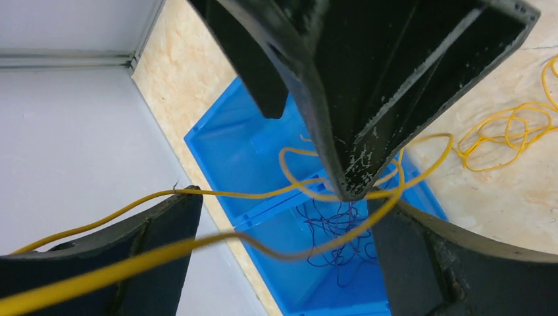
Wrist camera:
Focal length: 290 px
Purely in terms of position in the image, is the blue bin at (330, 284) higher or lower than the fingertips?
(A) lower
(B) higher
A
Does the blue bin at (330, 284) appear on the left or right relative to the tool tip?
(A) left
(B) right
B
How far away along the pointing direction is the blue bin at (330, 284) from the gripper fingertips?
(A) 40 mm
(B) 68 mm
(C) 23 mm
A
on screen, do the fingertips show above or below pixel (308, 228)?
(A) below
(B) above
B
